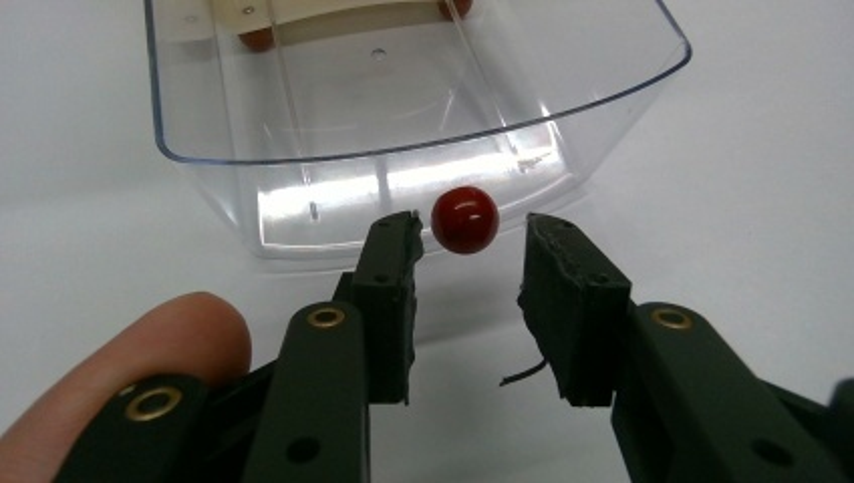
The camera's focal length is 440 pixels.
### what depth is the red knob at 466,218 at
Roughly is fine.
0.10 m.

